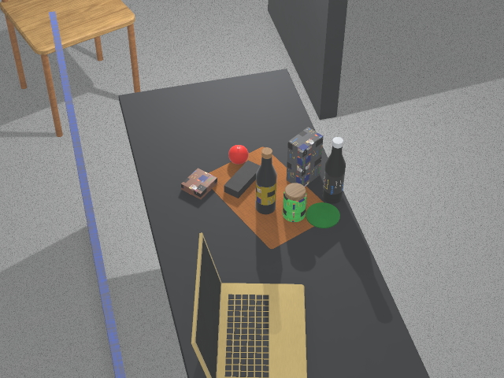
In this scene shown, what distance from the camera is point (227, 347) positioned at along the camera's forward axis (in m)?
2.382

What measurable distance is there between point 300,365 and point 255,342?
0.133 m

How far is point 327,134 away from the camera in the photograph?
12.837ft

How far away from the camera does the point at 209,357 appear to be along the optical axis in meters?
2.267

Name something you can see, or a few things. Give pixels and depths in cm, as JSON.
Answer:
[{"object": "block", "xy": [242, 179], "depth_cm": 279.3}, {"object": "coaster", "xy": [322, 215], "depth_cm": 272.5}]

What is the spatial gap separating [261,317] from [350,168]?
1438 millimetres

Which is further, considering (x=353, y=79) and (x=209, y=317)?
(x=353, y=79)

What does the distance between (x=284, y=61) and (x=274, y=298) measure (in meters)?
1.988

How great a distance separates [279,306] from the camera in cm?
247.7

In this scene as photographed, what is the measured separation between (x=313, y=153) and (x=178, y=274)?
1.810 feet

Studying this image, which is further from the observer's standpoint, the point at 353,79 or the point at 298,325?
the point at 353,79

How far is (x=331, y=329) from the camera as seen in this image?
96.08 inches

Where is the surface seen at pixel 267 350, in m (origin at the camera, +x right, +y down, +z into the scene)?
(0.040, 0.418, 2.378)

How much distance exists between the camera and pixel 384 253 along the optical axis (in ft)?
11.308

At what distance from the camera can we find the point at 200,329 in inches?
87.37

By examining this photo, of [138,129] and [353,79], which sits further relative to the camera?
[353,79]

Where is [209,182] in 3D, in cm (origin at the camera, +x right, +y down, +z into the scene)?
(-13.1, -2.0, 278.9)

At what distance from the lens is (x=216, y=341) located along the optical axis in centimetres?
237.6
